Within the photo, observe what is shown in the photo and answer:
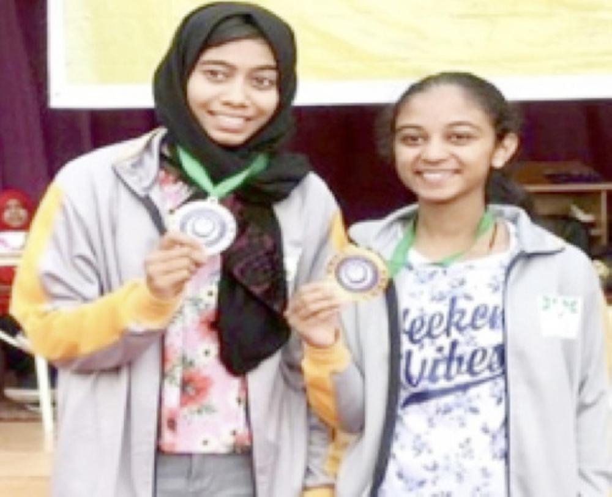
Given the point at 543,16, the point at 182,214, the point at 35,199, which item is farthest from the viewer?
the point at 35,199

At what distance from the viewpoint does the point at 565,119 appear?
18.7ft

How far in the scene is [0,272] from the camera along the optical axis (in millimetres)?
4879

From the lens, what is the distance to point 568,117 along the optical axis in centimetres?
568

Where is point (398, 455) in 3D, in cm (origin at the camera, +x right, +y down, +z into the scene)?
(17, 38, 261)

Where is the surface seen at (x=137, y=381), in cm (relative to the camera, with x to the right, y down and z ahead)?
(-30, 24, 255)

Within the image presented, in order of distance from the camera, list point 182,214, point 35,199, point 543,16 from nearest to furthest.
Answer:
point 182,214
point 543,16
point 35,199

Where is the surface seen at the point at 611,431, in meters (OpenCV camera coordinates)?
(0.70, 0.42, 3.27)

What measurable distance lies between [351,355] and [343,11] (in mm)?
2086

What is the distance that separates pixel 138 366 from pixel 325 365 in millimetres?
335

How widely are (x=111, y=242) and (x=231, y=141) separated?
283 mm

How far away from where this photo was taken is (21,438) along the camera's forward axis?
491 centimetres

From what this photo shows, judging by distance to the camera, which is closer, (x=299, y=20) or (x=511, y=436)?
(x=511, y=436)

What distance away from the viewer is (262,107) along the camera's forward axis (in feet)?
8.52

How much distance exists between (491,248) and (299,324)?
453mm

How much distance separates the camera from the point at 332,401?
2615mm

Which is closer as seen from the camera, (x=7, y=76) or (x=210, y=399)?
(x=210, y=399)

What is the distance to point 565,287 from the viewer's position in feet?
8.77

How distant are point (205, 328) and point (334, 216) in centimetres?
35

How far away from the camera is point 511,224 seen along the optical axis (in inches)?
110

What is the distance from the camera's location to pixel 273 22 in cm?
258

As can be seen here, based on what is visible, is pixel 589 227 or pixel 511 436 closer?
pixel 511 436

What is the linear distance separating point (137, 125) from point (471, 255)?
313cm
